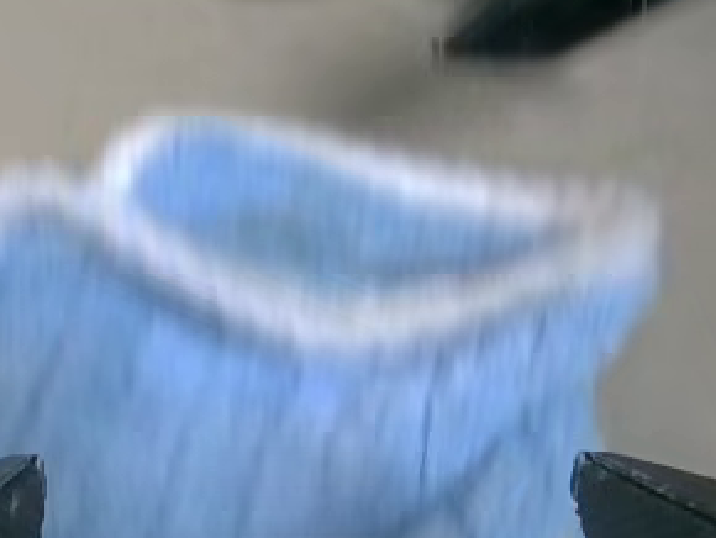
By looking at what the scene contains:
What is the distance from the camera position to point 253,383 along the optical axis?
18.5 cm

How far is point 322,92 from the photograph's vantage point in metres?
0.27

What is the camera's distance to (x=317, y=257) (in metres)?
0.22

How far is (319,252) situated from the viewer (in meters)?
0.22

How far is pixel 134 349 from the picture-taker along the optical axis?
183mm

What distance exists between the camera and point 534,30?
0.756 ft

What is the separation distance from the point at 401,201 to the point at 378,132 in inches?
1.16

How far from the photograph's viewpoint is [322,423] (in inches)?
7.21

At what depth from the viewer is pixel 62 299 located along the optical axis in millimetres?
186

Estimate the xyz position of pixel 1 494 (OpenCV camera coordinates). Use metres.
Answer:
(-0.033, 0.021, 0.085)

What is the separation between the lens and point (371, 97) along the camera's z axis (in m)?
0.27

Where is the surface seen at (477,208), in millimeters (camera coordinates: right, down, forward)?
(28, -14, 249)

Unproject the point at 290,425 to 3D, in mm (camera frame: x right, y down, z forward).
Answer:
(-13, 29, 180)
